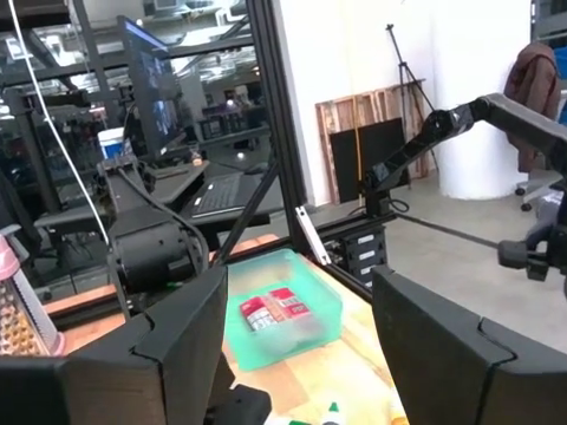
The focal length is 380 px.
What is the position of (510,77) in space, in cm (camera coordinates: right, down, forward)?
(148.6, -88.6, 258.1)

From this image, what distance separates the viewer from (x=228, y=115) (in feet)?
12.265

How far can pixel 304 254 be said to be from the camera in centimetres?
92.4

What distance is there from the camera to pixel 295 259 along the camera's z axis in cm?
76.4

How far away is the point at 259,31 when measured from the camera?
793 mm

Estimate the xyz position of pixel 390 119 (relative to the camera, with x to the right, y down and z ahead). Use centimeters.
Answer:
(99.6, -87.0, 365.4)

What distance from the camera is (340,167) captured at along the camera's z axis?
3.645m

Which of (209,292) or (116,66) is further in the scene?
(116,66)

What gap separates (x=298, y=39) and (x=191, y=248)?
3401 millimetres

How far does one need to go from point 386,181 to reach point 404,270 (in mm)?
1619

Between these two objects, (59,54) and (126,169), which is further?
(59,54)

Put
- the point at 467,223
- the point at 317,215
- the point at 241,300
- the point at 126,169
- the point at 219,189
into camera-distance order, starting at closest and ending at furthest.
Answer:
the point at 126,169 → the point at 241,300 → the point at 219,189 → the point at 467,223 → the point at 317,215

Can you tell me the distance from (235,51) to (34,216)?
7.555 feet

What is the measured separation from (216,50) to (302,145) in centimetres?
122.0

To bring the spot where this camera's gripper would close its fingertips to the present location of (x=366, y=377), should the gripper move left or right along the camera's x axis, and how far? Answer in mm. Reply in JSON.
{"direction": "right", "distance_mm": 107}

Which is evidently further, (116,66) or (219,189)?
(116,66)

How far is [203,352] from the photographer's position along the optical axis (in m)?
0.079

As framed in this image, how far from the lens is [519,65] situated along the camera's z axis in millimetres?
2519

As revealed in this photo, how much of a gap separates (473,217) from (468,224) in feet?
0.455

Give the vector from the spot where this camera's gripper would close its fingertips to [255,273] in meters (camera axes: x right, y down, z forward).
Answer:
(-0.063, 0.107, 0.686)

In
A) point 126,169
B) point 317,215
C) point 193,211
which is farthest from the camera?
point 317,215

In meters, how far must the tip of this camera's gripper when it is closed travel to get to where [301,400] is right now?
0.444

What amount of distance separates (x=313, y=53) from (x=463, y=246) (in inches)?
81.03

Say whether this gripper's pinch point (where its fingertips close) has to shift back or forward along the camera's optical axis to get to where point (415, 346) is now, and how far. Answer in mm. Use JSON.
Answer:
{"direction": "back", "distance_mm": 28}

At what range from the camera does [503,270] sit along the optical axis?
2.225 m

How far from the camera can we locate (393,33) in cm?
350.6

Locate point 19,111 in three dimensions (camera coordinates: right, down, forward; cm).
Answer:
(-78.7, -30.1, 108.9)
